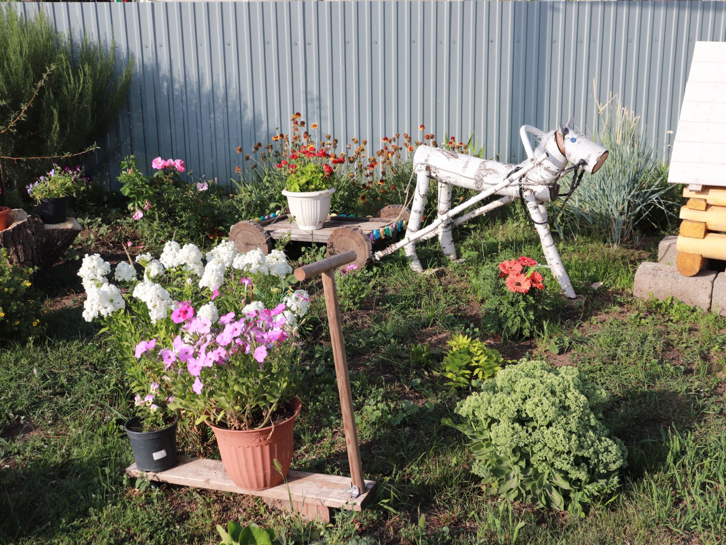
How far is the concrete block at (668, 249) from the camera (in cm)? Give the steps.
Edges: (669, 235), (666, 265)
Actual span ≈ 26.0 cm
Span in pixels = √((669 − 666)² + (265 − 235)²) = 30 px
Focal length ≈ 670 px
Depth = focal length × actual span / span in pixels = 670 × 26.0 / 30 = 580.7 cm
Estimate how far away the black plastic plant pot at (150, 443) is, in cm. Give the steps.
Edges: (138, 417), (138, 469)
Actual span ≈ 23.6 cm
Span in pixels = 469 − 417 = 52 px
Depth = focal length × actual span / span in pixels = 670 × 23.6 / 52 = 304.1 cm
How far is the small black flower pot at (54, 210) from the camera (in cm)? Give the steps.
Edges: (36, 209), (66, 209)
Actual span ≈ 27.4 cm
Span in pixels = 66 − 36 = 30 px
Depth = focal length × actual span / span in pixels = 670 × 27.4 / 30 = 611.9 cm
